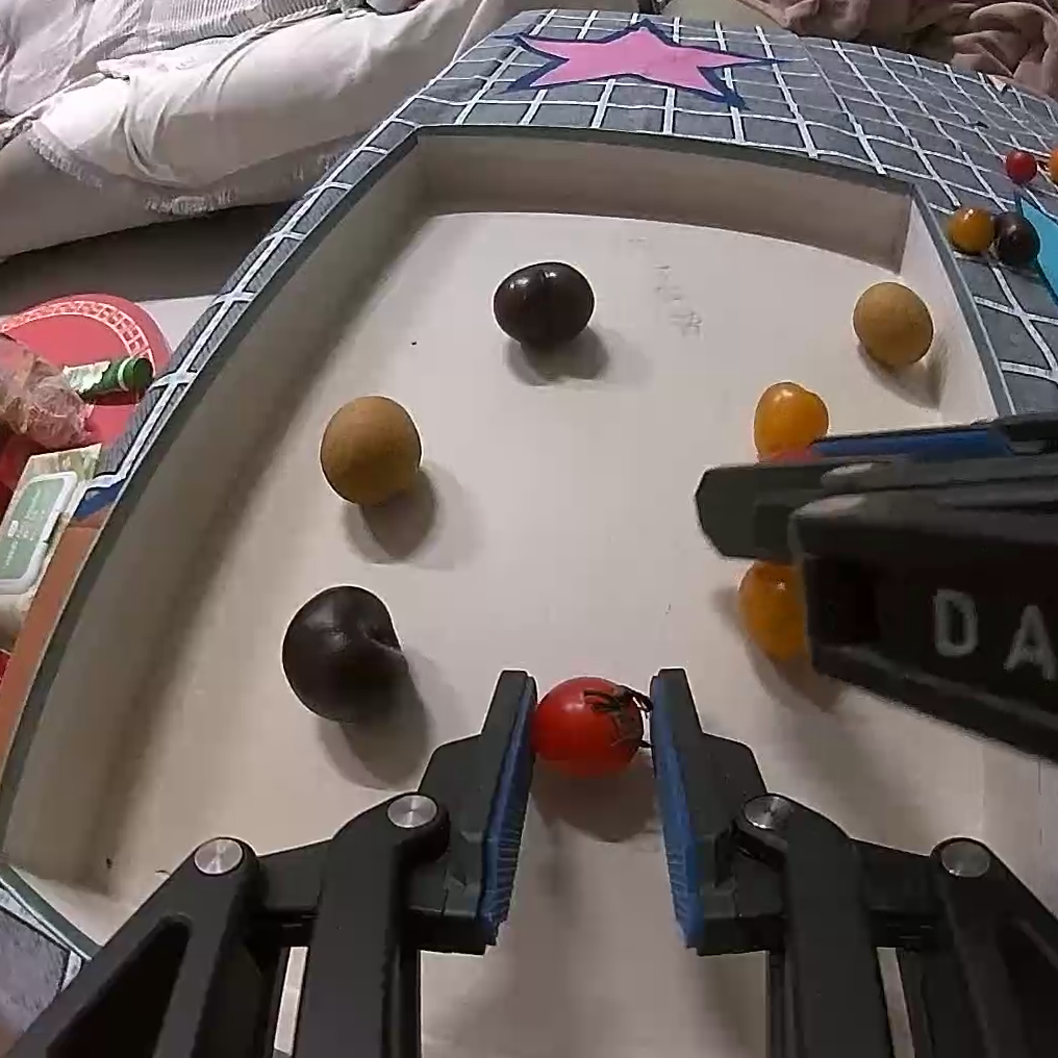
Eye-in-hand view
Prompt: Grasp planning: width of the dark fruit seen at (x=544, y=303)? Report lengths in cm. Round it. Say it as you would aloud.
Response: three centimetres

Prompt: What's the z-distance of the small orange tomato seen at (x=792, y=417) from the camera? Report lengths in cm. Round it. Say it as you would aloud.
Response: fifteen centimetres

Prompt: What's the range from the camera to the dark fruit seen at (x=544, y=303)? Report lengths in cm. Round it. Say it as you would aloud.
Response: seventeen centimetres

